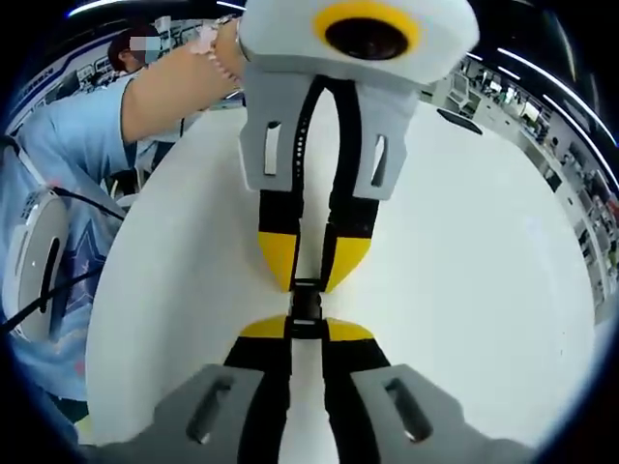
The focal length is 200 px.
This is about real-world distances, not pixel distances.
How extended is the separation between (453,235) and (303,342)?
17.7cm

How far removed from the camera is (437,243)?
0.552ft

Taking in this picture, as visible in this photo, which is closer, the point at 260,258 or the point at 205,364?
the point at 205,364

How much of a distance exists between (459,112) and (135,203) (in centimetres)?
343.9

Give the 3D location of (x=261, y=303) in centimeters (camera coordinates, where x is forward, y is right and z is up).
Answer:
(13.4, -3.4, -5.2)

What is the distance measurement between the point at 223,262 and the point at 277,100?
0.124 m

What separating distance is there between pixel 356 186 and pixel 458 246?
0.148 metres

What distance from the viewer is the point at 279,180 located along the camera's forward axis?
0.099 meters

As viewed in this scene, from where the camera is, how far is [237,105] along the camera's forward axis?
32.7 cm

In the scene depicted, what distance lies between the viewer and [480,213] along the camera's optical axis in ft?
0.644

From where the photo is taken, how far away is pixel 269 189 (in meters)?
0.100

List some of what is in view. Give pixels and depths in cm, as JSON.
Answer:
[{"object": "buckle", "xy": [306, 305], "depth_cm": 13.2}, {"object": "round white table", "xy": [465, 289], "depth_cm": 14.0}]

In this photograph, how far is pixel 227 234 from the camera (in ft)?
0.545

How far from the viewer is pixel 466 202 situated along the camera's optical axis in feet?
0.672

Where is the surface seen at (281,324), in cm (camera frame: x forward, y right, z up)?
(9.8, -1.5, -4.9)

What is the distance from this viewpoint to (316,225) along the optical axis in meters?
0.175

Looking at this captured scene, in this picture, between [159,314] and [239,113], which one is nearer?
[159,314]

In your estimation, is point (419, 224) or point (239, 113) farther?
point (239, 113)
